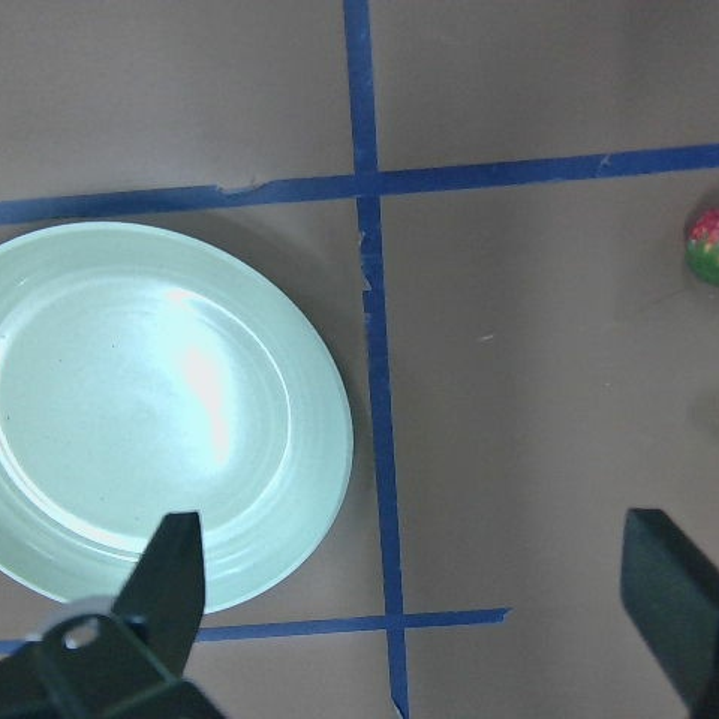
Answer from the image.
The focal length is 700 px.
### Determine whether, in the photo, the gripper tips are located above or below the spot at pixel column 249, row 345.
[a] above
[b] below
b

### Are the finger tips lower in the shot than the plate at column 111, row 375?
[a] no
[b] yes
b

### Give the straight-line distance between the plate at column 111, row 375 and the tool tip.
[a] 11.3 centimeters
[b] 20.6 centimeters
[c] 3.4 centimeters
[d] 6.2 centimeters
b

